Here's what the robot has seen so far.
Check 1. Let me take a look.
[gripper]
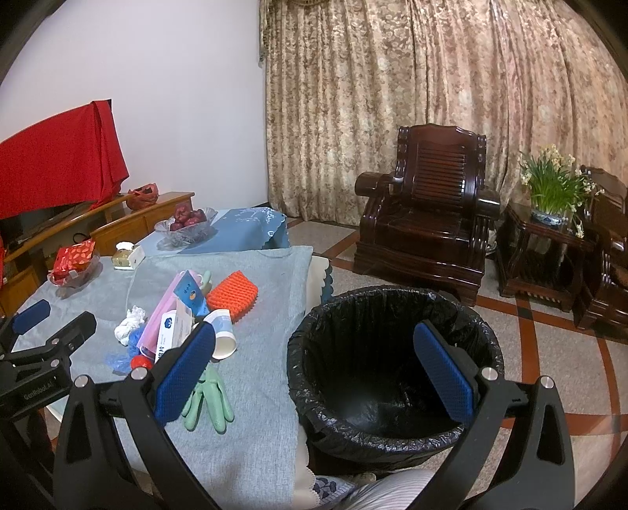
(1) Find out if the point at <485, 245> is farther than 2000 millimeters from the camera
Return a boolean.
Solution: false
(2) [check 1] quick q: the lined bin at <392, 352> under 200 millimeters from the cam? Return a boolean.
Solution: false
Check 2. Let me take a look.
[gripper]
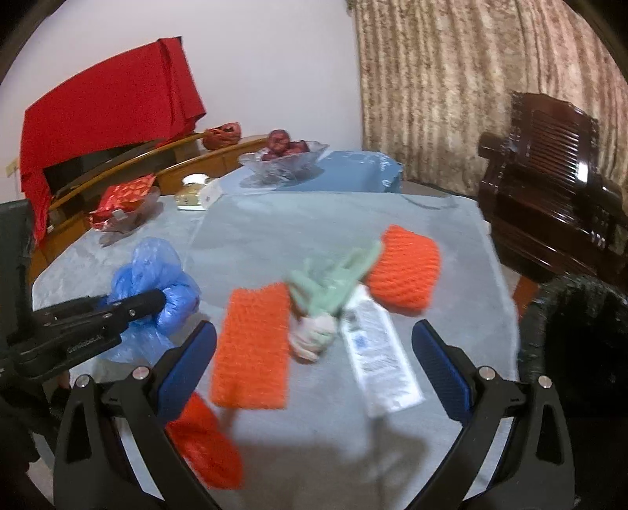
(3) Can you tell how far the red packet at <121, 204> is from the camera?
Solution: 493 millimeters
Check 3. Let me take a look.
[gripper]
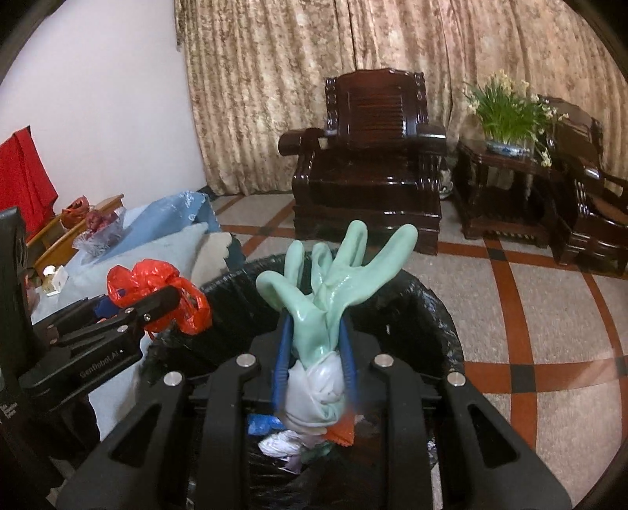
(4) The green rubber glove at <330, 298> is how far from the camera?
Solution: 113 millimeters
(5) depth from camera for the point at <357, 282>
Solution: 119 millimeters
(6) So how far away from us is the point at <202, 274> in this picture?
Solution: 421 millimeters
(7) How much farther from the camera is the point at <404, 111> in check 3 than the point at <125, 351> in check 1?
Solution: 938 millimeters
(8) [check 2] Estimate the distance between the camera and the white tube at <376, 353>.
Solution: 192 millimeters
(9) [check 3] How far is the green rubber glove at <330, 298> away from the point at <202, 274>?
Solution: 380 millimeters
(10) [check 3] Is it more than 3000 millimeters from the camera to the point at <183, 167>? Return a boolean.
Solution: false
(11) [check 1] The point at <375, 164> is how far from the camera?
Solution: 2001 millimeters
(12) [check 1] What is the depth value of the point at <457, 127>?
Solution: 1381 millimeters
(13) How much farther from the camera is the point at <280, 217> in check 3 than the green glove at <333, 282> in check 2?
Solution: 1516 millimeters
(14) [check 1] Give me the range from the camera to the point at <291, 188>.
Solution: 2558 millimeters
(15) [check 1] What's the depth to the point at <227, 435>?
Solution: 228 millimeters
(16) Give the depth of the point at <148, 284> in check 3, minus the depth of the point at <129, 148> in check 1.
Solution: -1141 millimeters
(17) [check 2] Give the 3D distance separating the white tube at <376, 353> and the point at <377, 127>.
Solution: 2440 millimeters
